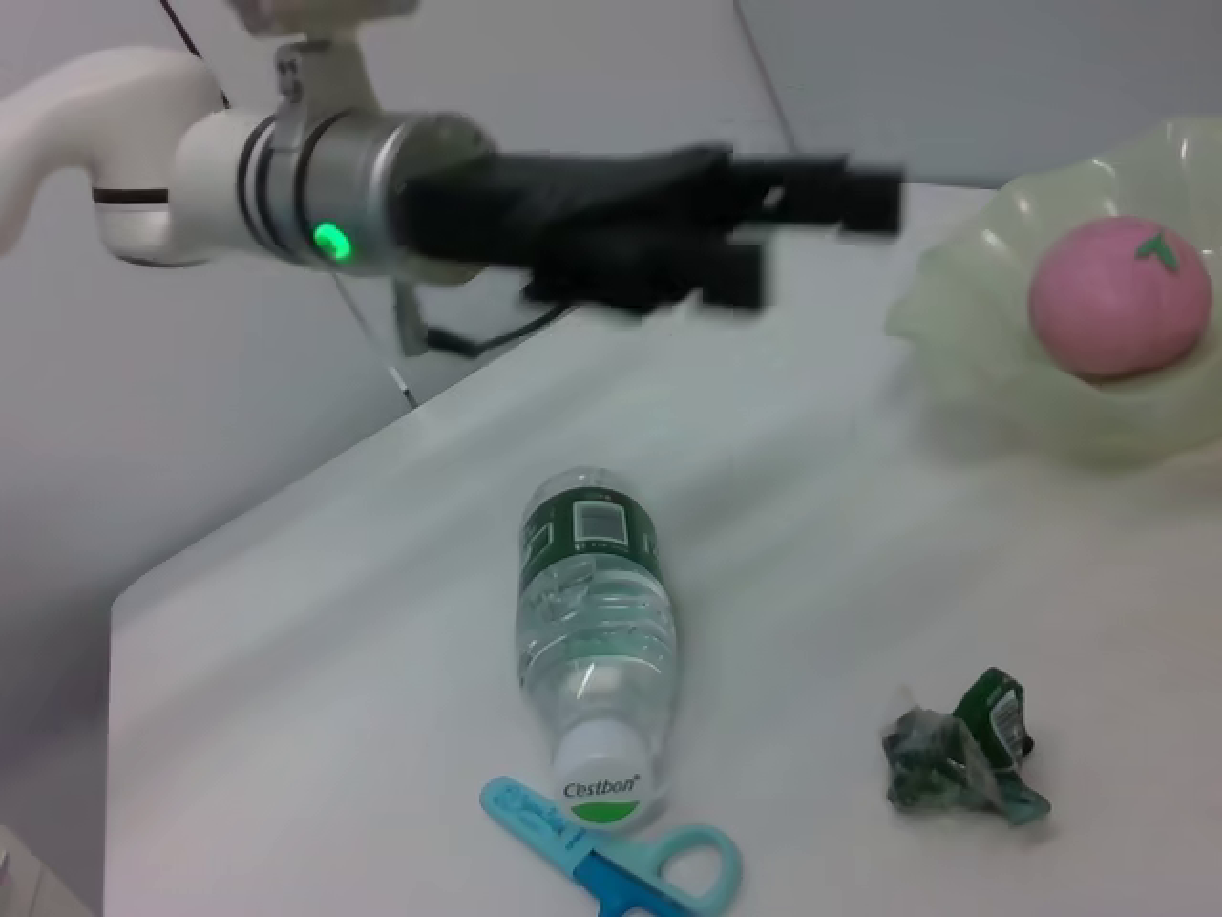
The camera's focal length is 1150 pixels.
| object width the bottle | 5.6cm |
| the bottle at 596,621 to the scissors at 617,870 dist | 8.2cm |
